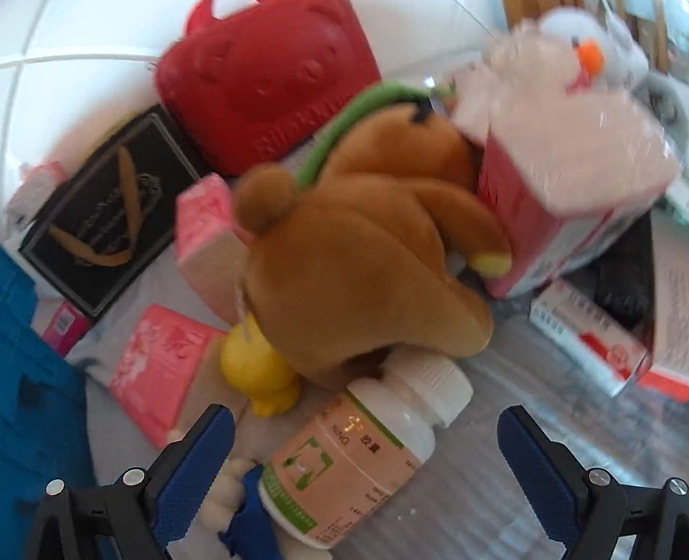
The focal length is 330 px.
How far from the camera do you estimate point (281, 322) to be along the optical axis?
0.12 metres

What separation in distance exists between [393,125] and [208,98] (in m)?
0.30

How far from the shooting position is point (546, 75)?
4.74 inches

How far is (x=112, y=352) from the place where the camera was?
309 millimetres

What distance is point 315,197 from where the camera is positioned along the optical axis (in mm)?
116

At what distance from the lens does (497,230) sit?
0.412 feet

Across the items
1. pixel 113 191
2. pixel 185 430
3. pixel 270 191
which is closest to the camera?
pixel 270 191

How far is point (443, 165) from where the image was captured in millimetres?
149

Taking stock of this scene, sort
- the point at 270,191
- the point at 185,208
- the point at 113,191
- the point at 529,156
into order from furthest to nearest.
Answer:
the point at 113,191, the point at 185,208, the point at 270,191, the point at 529,156

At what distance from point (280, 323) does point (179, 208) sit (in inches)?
7.48

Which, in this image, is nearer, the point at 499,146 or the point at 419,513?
the point at 499,146

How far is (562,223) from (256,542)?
0.18m

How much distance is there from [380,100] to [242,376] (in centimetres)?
18.4

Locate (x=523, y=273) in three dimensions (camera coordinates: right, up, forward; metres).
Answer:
(0.085, 0.005, 0.139)

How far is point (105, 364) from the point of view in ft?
0.97

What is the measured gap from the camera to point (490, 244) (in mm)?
125

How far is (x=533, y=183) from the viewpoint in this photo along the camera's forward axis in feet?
0.29

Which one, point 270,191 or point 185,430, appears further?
point 185,430

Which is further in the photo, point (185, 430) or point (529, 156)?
point (185, 430)

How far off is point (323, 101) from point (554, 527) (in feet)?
1.61

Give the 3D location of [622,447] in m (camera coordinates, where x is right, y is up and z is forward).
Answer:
(0.142, -0.082, 0.102)

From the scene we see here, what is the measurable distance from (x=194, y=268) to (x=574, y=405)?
23.5cm

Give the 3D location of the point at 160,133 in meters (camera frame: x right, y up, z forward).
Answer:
(-0.244, 0.198, 0.349)
